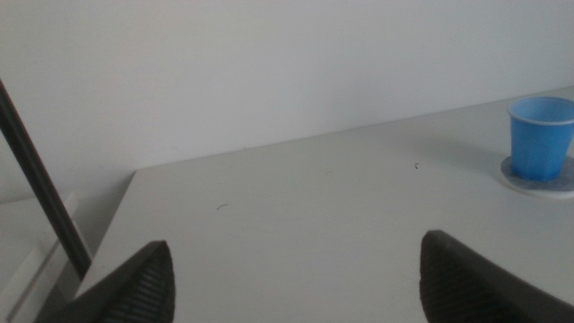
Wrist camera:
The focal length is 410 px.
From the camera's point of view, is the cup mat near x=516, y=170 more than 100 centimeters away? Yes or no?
No
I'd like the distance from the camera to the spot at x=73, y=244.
45.9 centimeters
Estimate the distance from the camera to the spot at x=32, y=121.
60.1 centimeters
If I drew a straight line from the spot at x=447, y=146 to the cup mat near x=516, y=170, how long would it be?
11.7 centimeters
